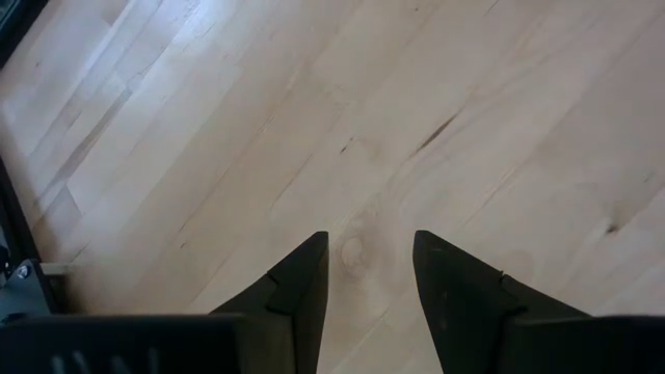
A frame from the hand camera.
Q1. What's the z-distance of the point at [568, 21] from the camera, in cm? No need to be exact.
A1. 17 cm.

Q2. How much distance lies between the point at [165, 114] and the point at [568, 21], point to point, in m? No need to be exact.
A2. Roughly 0.28 m.

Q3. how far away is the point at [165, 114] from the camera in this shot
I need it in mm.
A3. The depth is 274 mm.

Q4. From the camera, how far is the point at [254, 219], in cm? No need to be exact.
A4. Close to 22 cm.

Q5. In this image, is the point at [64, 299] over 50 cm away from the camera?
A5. Nope.

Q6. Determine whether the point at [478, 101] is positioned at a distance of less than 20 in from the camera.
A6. Yep.

